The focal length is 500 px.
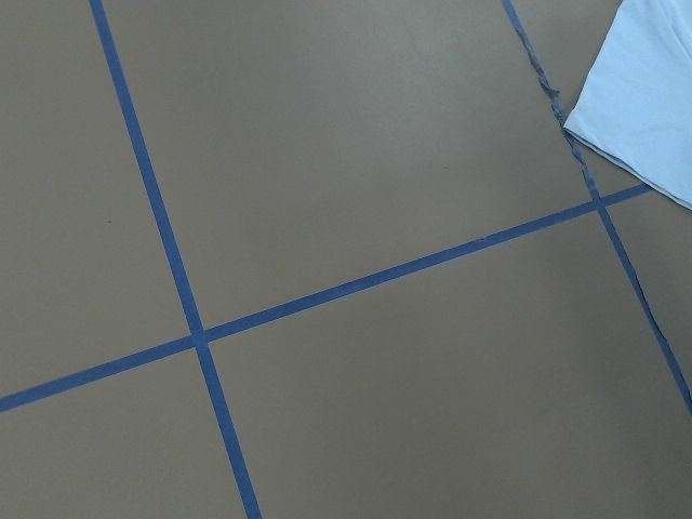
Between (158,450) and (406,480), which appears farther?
(406,480)

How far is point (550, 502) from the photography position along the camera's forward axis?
16.62 inches

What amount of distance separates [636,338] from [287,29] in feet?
1.446

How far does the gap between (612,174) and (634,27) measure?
191mm

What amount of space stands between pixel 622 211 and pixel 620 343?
0.133m

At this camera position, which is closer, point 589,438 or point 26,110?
point 26,110

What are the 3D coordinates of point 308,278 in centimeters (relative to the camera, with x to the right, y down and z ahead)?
(-3.2, 1.4, 42.6)

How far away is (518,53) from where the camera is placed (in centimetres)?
52.4

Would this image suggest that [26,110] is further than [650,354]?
No

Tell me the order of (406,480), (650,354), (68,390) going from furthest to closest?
(650,354)
(406,480)
(68,390)

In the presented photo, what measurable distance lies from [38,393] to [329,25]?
1.328ft

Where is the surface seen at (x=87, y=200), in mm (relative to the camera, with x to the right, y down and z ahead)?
(-209, -50, 405)

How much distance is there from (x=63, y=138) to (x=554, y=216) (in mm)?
443

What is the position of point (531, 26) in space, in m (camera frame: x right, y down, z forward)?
(0.197, -0.252, 0.536)

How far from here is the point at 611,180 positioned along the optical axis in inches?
20.07

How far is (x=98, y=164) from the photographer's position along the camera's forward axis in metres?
0.413

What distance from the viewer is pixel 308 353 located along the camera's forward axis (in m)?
0.411

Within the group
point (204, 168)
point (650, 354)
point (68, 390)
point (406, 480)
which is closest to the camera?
point (68, 390)

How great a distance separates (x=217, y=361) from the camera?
39.7 centimetres

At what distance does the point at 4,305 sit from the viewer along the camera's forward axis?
1.234 ft

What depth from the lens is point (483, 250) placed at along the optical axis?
0.463m

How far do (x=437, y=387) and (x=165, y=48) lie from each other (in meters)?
0.382

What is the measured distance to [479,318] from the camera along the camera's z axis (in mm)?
447
